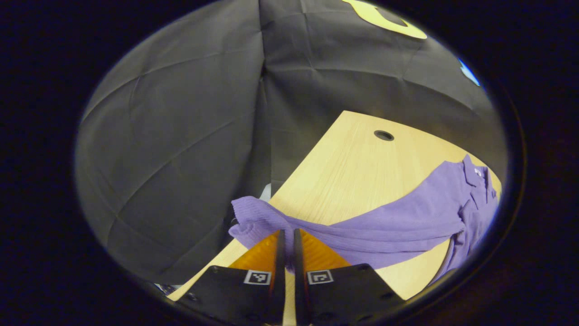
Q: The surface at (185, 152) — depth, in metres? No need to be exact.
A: 0.46 m
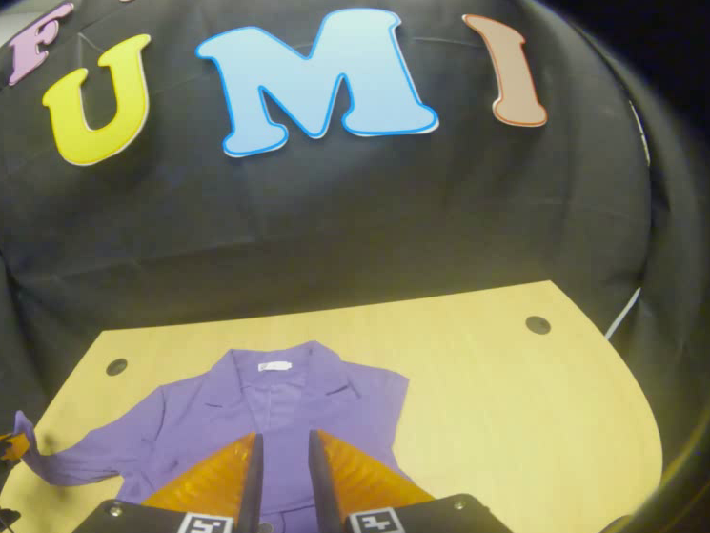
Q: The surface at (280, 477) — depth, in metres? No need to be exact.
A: 0.26 m
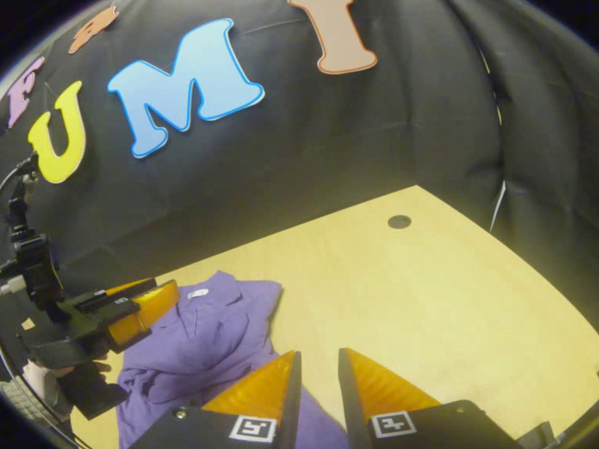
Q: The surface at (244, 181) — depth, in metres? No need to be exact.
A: 0.60 m
